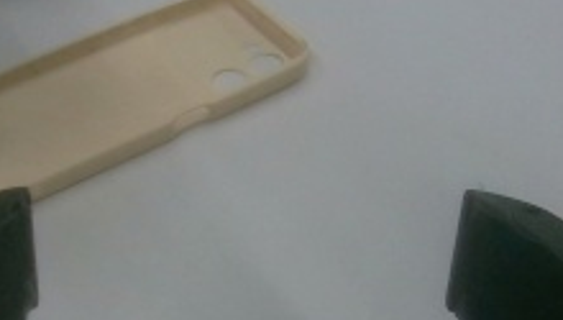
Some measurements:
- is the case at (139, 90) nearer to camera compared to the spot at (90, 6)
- Yes.
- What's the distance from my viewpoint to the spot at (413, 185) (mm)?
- Close to 233 millimetres.
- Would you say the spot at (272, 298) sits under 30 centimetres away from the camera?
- Yes.
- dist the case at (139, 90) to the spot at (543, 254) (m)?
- Close to 0.214 metres.
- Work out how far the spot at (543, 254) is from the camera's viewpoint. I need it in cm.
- That's 8.3 centimetres.
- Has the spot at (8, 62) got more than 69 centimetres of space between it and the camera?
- No.
